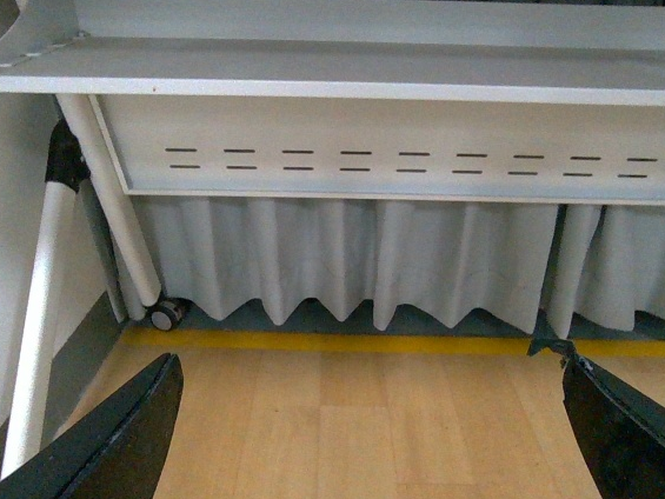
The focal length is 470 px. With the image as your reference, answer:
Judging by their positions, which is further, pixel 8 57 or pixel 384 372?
pixel 384 372

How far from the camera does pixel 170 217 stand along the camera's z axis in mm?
862

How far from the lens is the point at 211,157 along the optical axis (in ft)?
2.316

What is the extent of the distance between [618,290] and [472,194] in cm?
36.3

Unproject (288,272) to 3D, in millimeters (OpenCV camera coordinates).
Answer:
(-83, 44, 895)

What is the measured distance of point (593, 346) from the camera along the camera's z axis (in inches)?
35.73

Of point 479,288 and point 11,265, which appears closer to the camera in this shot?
point 11,265

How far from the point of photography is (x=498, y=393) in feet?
2.726

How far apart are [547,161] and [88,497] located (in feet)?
2.569

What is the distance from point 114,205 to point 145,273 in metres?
0.158

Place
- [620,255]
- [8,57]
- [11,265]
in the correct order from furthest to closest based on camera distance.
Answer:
[620,255], [11,265], [8,57]

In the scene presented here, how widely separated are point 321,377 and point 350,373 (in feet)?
0.171

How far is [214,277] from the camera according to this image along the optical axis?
88.9cm

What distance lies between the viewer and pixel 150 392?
0.273 feet

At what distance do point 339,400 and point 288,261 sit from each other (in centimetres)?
26.8

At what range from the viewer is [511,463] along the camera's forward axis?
72.9 centimetres

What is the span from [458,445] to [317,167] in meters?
0.497

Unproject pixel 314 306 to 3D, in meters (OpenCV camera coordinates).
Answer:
(-0.037, 0.120, 0.988)

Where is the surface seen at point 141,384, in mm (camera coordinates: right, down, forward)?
(-35, 25, 85)

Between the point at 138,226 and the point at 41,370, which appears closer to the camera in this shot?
the point at 41,370

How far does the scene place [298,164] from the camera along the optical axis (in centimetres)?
72.4

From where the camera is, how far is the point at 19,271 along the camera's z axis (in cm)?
70.4

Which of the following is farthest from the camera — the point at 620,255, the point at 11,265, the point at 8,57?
the point at 620,255
